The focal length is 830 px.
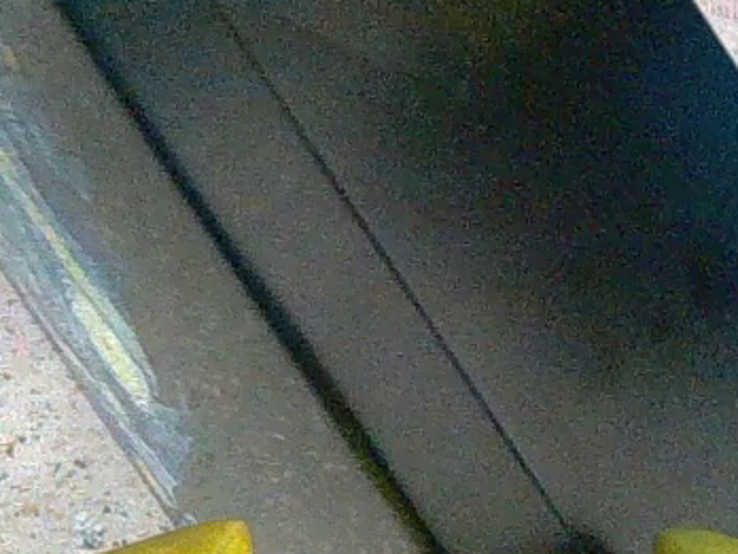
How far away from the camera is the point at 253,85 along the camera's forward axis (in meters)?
0.09

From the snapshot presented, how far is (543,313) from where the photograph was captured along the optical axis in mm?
98

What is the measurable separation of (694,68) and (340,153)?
6.0 cm

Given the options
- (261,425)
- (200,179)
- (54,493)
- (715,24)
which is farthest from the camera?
(715,24)

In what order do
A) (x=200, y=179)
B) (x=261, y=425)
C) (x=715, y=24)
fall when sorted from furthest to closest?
(x=715, y=24), (x=261, y=425), (x=200, y=179)

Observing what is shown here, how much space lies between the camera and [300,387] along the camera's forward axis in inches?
3.53

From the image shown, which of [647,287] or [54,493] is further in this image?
[54,493]

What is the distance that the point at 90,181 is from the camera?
0.373 feet

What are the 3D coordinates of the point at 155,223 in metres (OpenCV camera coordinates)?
(-0.025, -0.006, 0.099)

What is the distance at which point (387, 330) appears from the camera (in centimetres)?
9.0

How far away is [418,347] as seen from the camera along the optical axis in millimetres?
91

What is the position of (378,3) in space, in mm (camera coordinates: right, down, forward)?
(1, -33, 100)

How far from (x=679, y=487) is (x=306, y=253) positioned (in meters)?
0.05

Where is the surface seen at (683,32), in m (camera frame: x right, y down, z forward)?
(0.047, -0.037, 0.119)

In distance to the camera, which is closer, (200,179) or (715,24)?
(200,179)

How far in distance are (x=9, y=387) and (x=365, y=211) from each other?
0.18 m

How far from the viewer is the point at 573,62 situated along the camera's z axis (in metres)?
0.11

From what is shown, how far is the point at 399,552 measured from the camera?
0.303 ft

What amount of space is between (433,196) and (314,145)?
1.5cm

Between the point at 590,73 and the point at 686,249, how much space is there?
1.08 inches

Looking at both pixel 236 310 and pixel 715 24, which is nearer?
pixel 236 310

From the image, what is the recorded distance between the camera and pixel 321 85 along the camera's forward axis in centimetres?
9.4
